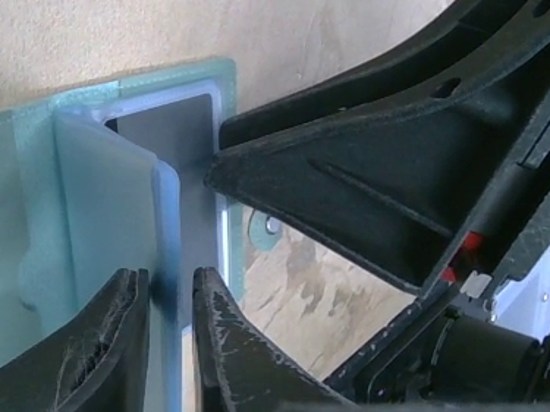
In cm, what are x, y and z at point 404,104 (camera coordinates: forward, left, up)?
(19.0, -3.7, 3.0)

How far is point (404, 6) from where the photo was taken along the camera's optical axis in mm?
342

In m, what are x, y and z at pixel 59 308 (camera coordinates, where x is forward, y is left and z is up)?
(0.192, 0.068, -0.032)

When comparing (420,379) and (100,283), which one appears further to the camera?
(420,379)

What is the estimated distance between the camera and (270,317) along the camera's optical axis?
12.07 inches

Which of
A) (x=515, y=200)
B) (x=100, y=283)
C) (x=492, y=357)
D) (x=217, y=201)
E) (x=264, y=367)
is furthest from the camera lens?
(x=492, y=357)

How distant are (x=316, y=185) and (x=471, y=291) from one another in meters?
0.059

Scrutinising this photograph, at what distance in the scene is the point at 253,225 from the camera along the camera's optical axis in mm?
276

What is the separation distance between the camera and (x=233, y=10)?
0.236m

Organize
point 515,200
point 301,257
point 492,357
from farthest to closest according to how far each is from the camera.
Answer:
point 492,357 > point 301,257 > point 515,200

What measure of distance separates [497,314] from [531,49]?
48.3cm

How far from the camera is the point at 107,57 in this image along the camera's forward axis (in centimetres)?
19.4

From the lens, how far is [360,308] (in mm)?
384

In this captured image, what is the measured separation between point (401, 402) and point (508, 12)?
29.4 centimetres

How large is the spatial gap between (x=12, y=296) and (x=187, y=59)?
0.331ft

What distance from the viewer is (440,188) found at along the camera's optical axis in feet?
0.665

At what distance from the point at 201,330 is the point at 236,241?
0.544ft

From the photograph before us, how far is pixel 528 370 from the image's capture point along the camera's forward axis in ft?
1.370

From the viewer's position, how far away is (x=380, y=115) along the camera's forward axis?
19.2 cm

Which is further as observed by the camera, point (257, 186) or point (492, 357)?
point (492, 357)

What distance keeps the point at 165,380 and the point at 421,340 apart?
12.43 inches

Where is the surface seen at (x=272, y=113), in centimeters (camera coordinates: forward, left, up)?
(22.8, 0.2, 3.3)
